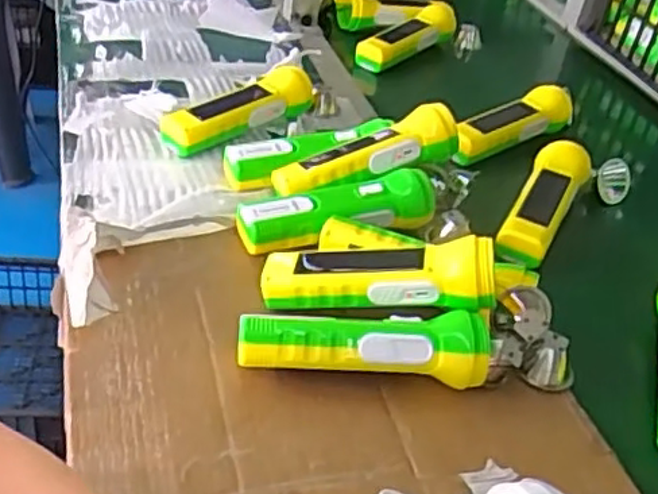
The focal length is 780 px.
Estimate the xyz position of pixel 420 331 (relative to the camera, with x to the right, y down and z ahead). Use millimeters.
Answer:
(59, 54, 509)

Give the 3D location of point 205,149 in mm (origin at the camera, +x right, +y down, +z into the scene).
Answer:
(-112, -89, 704)

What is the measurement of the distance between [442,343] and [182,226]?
22.9 centimetres

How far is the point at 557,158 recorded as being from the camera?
69.1cm

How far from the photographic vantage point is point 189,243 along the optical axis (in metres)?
0.610

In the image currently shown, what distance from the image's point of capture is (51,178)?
5.805ft

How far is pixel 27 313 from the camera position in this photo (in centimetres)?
149.6

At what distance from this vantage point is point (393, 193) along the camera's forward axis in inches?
24.74

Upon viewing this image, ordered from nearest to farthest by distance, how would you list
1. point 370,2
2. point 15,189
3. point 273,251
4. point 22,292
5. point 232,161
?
1. point 273,251
2. point 232,161
3. point 370,2
4. point 22,292
5. point 15,189

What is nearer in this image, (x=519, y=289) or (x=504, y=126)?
(x=519, y=289)

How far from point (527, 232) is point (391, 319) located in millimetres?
175

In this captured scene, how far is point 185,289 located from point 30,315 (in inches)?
41.40

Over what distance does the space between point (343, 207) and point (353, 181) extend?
0.089ft

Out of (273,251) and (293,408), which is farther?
(273,251)

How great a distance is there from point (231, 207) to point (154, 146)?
121 mm

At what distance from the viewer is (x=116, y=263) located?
582 mm

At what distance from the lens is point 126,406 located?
0.478 meters

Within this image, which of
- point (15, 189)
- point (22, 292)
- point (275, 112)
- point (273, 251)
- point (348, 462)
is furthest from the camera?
point (15, 189)

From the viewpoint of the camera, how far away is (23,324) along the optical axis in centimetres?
148.9

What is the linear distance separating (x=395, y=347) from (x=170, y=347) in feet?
0.494

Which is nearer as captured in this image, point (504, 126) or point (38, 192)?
point (504, 126)

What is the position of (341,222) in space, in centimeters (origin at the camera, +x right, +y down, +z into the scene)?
(0.9, -1.9, 58.5)

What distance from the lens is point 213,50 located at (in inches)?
35.10
